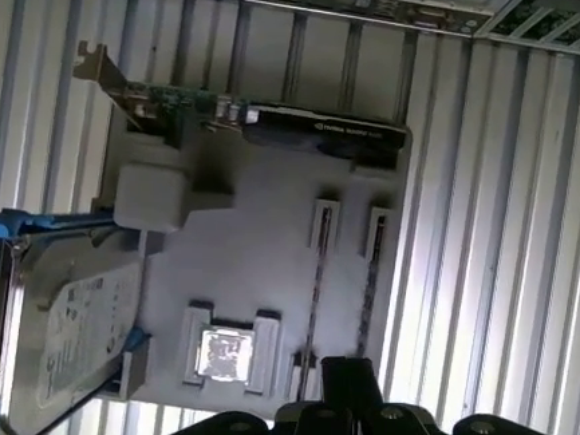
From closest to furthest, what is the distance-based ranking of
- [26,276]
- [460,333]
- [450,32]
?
[26,276], [450,32], [460,333]

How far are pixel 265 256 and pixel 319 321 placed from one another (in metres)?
0.06

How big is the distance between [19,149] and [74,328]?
0.17 m

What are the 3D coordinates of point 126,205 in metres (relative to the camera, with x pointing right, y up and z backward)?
(-0.070, 0.005, -0.229)

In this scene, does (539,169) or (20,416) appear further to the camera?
(539,169)

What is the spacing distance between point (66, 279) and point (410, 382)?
9.34 inches

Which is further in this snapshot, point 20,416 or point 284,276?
point 284,276

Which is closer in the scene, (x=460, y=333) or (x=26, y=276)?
(x=26, y=276)

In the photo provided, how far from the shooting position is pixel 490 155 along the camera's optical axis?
0.36 metres

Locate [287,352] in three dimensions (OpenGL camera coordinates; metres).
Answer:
(-0.002, -0.093, -0.366)

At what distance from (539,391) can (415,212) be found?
0.15 metres

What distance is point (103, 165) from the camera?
1.225 feet

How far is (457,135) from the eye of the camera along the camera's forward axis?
1.183 ft

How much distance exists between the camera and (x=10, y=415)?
0.23 metres

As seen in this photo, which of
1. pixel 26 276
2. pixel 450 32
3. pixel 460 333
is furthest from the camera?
pixel 460 333

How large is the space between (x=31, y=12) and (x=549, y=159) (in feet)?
1.23

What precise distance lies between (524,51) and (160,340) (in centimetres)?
32.1

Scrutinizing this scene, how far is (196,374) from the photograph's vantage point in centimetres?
36.0

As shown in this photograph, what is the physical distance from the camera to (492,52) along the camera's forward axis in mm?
357

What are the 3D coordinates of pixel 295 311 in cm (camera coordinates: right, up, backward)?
(0.4, -6.4, -36.4)

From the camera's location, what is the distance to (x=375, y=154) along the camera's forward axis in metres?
0.30

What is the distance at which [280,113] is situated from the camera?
11.35 inches

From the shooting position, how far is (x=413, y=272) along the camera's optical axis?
1.199 feet
